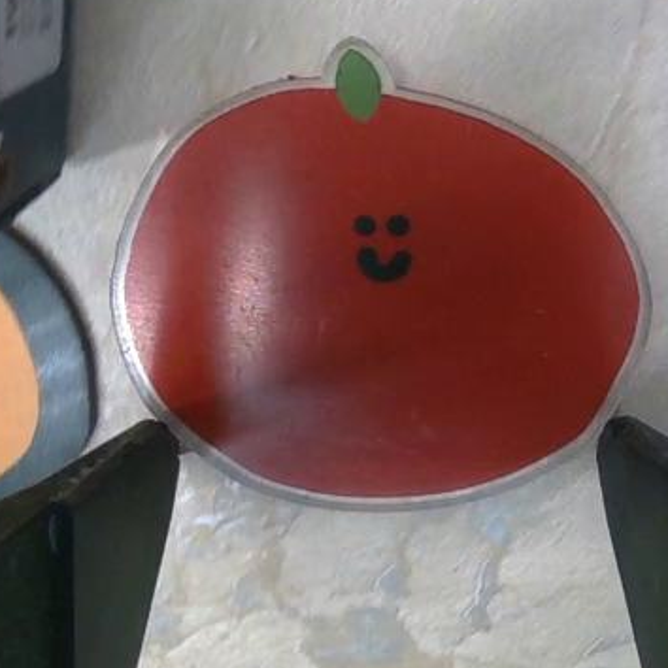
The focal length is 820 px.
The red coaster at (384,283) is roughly nine centimetres across.
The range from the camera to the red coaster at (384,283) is thirteen centimetres.
